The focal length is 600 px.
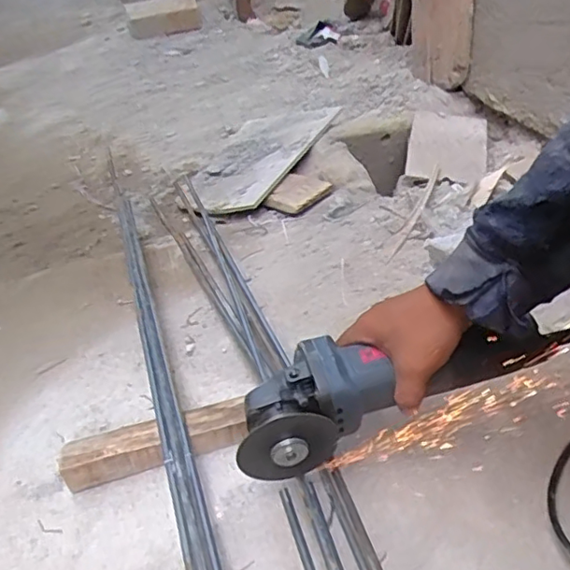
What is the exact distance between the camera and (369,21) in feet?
6.092

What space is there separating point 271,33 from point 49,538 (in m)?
1.764

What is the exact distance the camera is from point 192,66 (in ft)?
5.669

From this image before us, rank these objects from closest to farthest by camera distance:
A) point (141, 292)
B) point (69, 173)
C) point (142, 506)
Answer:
point (142, 506) < point (141, 292) < point (69, 173)

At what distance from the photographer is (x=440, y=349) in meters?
0.470

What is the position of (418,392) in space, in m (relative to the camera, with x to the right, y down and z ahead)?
(0.106, 0.086, 0.475)

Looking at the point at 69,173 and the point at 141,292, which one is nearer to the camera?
the point at 141,292

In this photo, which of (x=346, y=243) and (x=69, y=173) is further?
(x=69, y=173)

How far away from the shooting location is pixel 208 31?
6.667ft

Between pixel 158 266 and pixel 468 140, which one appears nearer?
pixel 158 266

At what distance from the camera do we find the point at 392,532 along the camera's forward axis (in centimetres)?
48.3

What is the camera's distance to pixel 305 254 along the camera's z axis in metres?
0.843

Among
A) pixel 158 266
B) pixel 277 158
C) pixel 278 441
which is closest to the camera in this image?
pixel 278 441

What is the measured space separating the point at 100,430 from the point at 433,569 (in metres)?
0.335

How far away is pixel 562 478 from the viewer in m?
0.508

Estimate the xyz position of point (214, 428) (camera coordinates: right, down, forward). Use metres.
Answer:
(-0.065, 0.132, 0.550)

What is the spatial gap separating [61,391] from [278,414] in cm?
29.4

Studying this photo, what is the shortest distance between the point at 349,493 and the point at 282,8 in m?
2.030

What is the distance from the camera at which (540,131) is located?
0.980 m

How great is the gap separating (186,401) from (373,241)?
366 millimetres

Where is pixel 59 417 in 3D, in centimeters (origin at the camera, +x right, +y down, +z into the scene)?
(-23.4, 13.7, 62.0)

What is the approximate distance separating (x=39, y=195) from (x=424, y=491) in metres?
0.907

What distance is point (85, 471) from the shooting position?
0.526 metres
